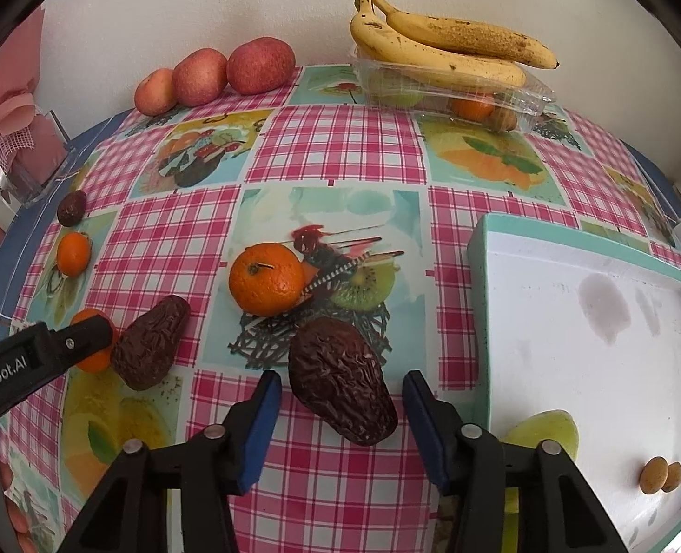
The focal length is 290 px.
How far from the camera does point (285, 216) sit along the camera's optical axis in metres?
0.17

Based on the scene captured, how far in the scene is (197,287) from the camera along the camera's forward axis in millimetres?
150

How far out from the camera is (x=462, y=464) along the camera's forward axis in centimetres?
6.1

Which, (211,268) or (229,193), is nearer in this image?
(211,268)

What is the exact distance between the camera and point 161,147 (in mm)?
222

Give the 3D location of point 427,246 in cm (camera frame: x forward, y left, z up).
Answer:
(15.4, -4.9, 1.7)

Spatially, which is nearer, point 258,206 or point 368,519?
point 368,519

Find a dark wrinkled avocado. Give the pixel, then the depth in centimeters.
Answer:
(341, 380), 9.6 centimeters

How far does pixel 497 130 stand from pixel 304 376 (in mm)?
261

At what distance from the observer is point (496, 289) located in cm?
13.7

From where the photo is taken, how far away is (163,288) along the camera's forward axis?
151 millimetres

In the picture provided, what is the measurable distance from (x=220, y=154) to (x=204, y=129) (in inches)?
2.33

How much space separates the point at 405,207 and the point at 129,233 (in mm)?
201

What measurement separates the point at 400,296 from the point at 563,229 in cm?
10.5

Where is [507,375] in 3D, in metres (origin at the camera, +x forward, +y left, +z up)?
(0.116, -0.082, -0.046)

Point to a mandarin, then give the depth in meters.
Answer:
(267, 278), 0.120 meters

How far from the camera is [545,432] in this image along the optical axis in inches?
2.98

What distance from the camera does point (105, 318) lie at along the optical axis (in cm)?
12.6

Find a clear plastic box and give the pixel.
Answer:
[522,96]
